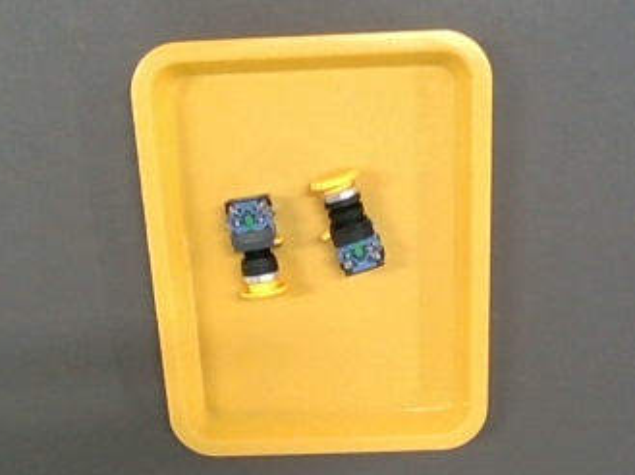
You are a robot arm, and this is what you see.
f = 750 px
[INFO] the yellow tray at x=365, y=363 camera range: 0.64 m
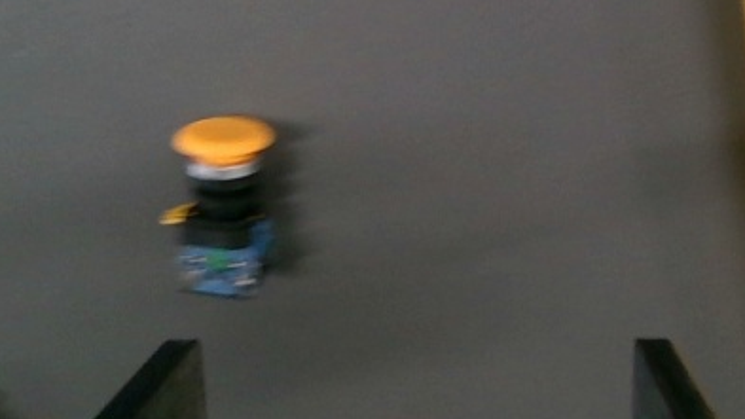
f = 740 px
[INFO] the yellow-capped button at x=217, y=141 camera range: 0.32 m
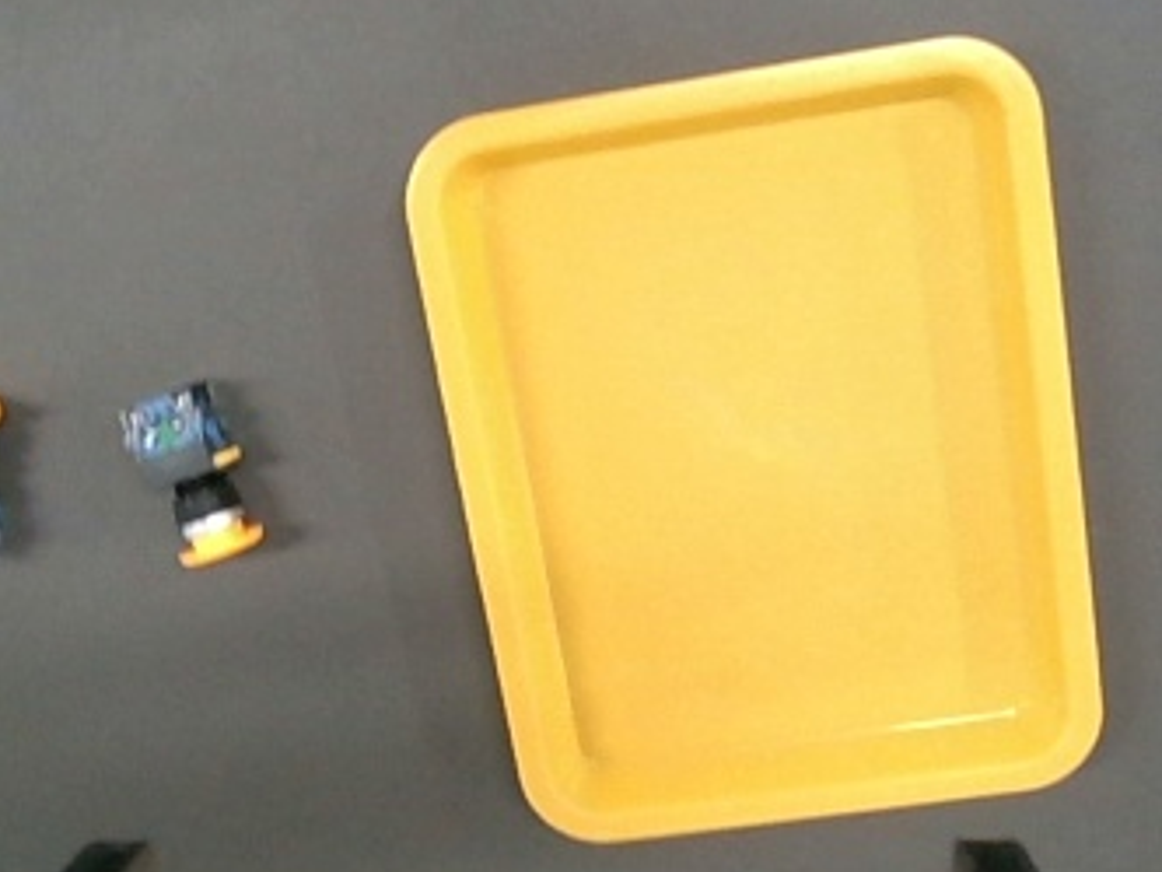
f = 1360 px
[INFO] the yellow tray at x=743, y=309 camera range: 0.60 m
